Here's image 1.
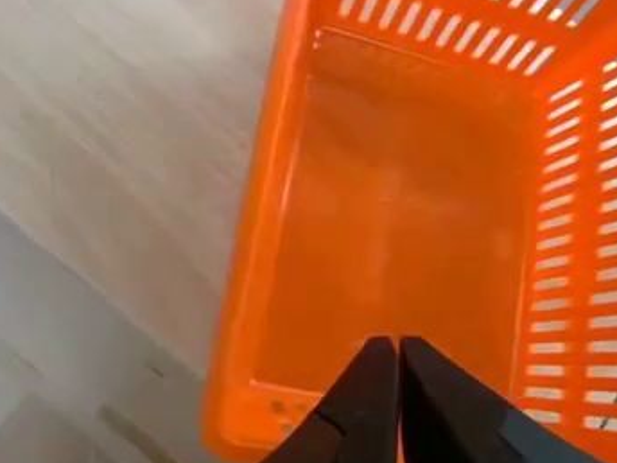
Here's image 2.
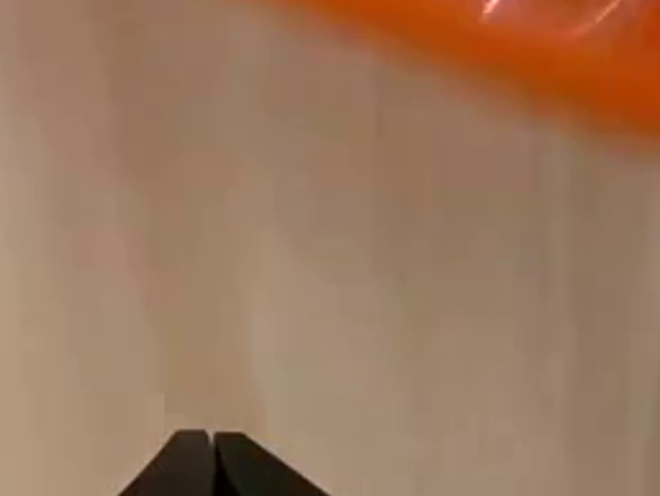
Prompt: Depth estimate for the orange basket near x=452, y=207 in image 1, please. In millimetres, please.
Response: 232

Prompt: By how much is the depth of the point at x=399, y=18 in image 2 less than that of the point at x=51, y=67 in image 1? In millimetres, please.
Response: 33

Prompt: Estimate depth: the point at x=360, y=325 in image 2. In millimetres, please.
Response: 195

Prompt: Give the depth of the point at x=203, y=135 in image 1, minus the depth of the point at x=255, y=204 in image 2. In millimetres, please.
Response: 34

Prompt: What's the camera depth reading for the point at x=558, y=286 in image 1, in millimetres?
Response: 215

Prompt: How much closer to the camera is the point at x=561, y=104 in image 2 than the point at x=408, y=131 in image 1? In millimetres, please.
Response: 43

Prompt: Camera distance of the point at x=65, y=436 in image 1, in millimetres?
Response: 193

